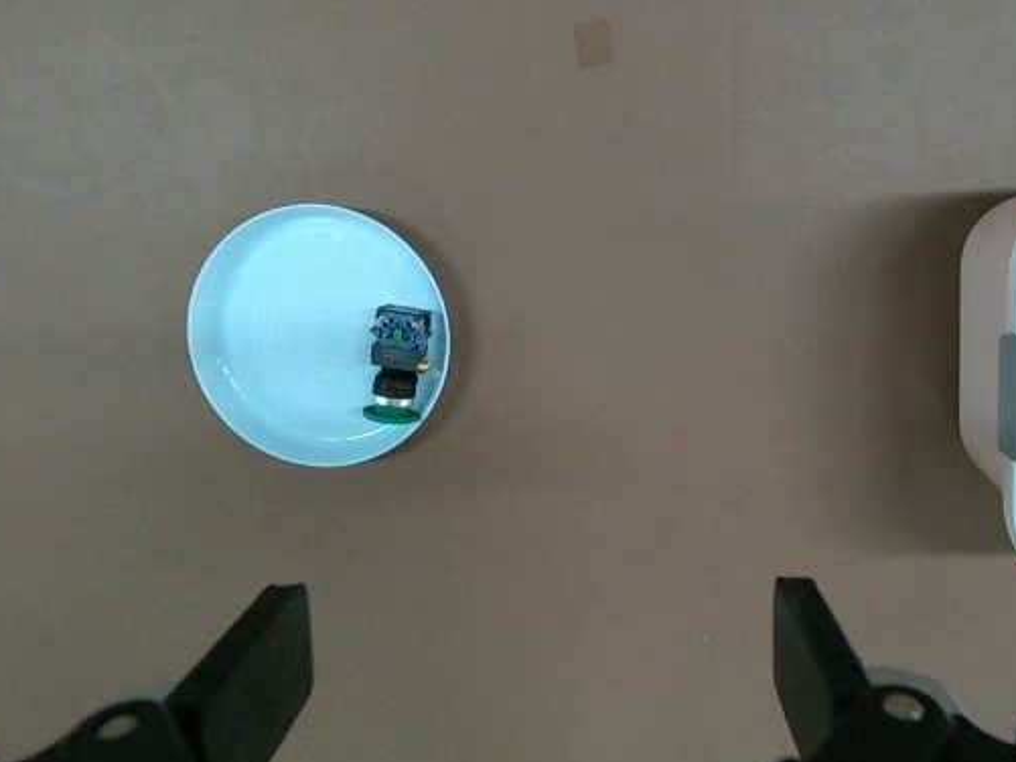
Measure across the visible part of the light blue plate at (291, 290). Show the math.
Physical size ≈ 18.2 cm
Opposite edges: (318, 205), (318, 465)
Size in pixels = 465 - 205 = 260 px
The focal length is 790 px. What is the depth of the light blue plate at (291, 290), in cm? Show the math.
Distance = focal length * physical size / size in pixels = 790 * 18.2 / 260 = 55.3 cm
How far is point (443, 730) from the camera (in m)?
0.591
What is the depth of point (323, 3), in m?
0.526
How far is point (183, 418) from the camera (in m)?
0.570
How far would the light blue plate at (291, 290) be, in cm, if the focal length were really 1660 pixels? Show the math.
Distance = focal length * physical size / size in pixels = 1660 * 18.2 / 260 = 116.2 cm
